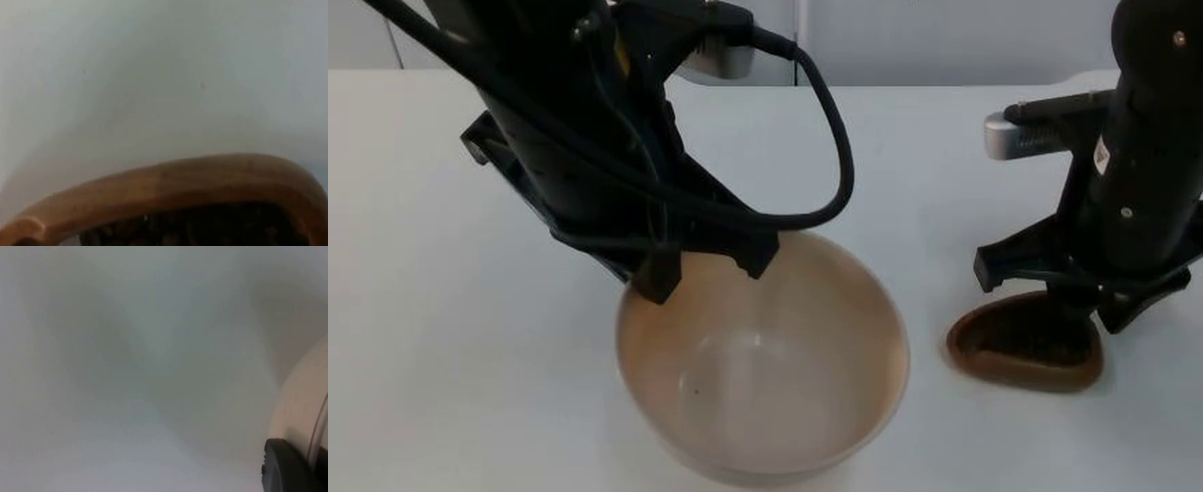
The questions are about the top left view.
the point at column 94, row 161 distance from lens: 0.128 metres
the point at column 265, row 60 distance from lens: 0.127 metres
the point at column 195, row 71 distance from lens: 0.126 metres
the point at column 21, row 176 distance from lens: 0.128 metres
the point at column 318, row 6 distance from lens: 0.125 metres
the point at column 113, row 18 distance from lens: 0.122 metres
